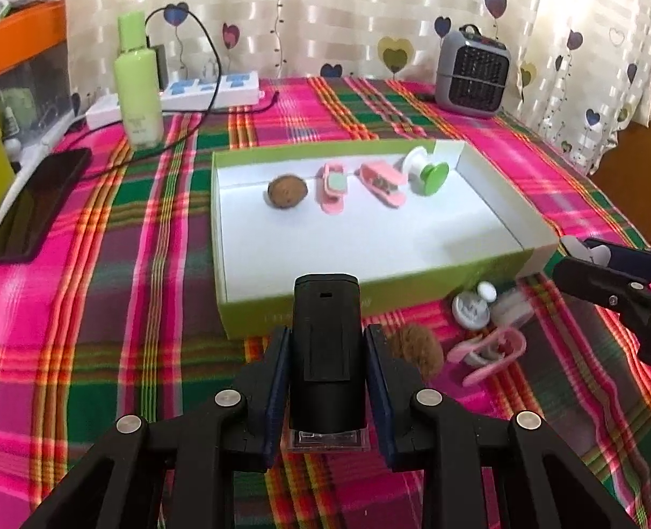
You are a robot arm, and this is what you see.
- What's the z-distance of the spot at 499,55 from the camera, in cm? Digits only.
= 37
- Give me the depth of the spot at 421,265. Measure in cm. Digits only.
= 23
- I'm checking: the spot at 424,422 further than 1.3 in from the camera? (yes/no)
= Yes
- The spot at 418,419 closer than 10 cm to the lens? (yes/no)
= Yes
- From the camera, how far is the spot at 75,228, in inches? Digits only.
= 9
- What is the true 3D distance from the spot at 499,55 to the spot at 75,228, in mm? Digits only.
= 564
